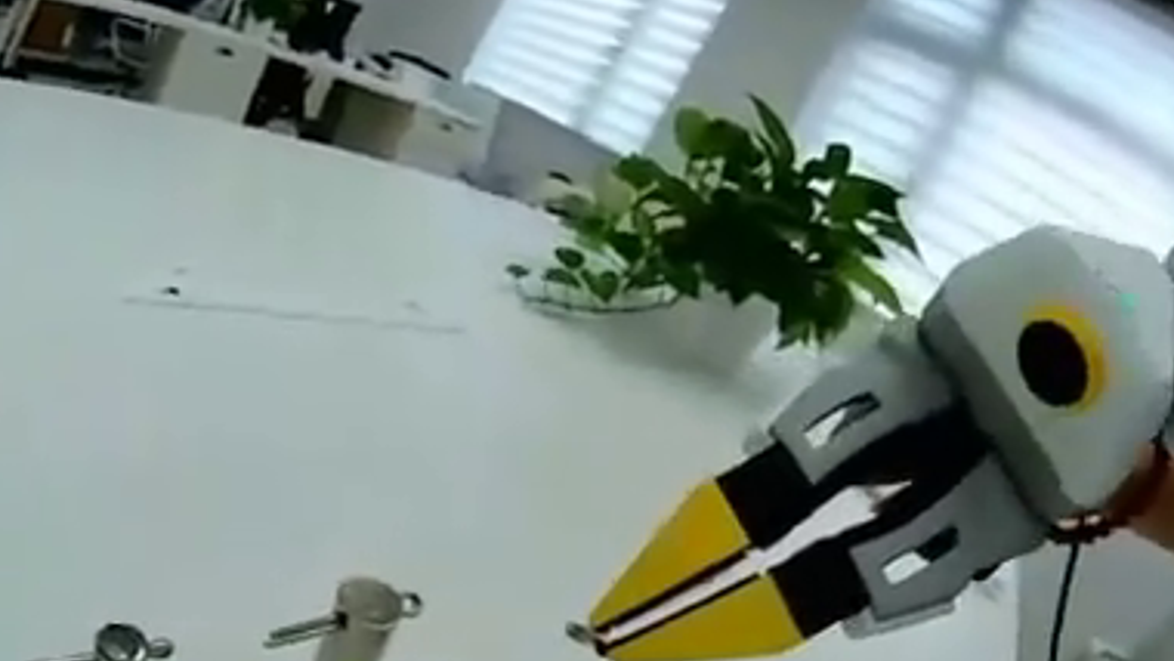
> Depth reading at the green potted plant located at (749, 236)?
76.3 cm
